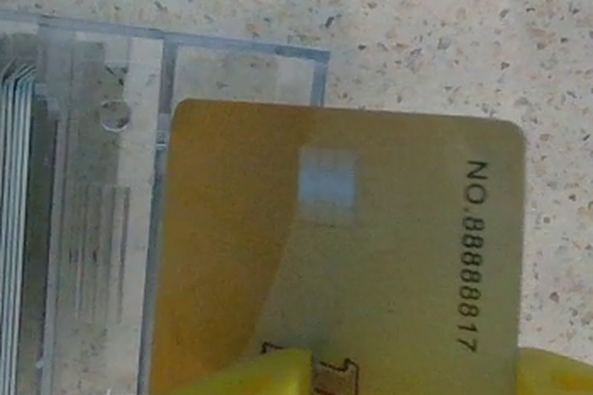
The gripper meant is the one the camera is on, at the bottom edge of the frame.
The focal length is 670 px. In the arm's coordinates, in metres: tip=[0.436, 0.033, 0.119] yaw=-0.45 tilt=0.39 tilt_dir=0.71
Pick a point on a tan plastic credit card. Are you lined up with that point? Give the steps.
Tan plastic credit card: at (354, 238)
Where the gripper would land: (407, 382)
Error right in the image ≈ -0.007 m
Error up in the image ≈ 0.021 m
Image right, in the arm's axes = (cos(yaw), sin(yaw)) = (cos(-0.45), sin(-0.45)) = (0.900, -0.435)
Image up, in the arm's axes = (-sin(yaw), cos(yaw)) = (0.435, 0.900)
Move = error right × image right + error up × image up = -0.007 × (0.900, -0.435) + 0.021 × (0.435, 0.900) = (0.003, 0.022) m
Goal = tip + move = (0.436, 0.033) + (0.003, 0.022) = (0.439, 0.055) m
Distance to move = √(0.003² + 0.022²) = 0.022 m
Lined up (within 0.02 m)? 0.022 ≥ 0.02, so no
